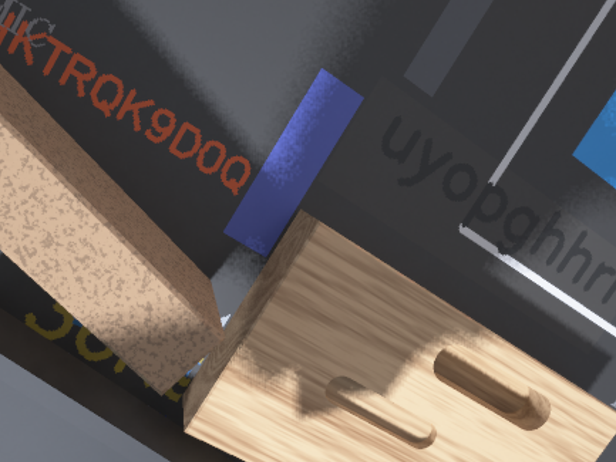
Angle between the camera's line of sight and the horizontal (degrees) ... 74
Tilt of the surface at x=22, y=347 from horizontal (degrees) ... 90
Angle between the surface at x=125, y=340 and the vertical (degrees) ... 90
